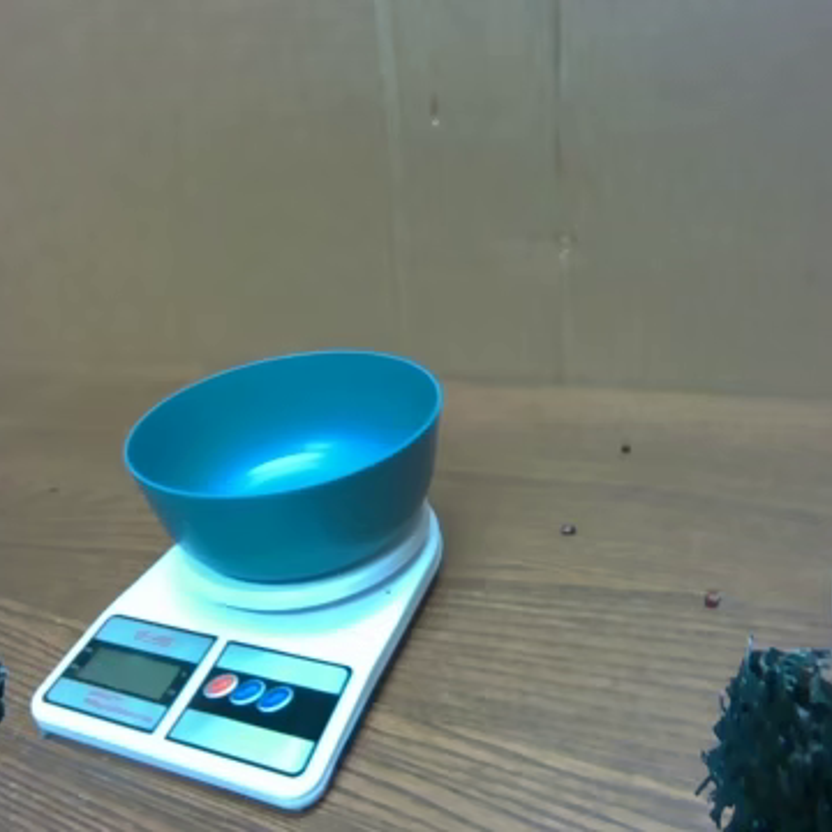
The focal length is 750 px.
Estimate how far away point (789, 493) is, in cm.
45.1
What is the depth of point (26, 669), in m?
0.396
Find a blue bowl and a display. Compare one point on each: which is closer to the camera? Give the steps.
Blue bowl: pixel (278, 454), depth ≈ 47.5 cm
Display: pixel (125, 671), depth ≈ 35.9 cm
Comparison: 35.9 < 47.5
Closer: display
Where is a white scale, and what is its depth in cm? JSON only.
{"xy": [213, 682], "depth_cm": 34.2}
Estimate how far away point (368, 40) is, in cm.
58.7
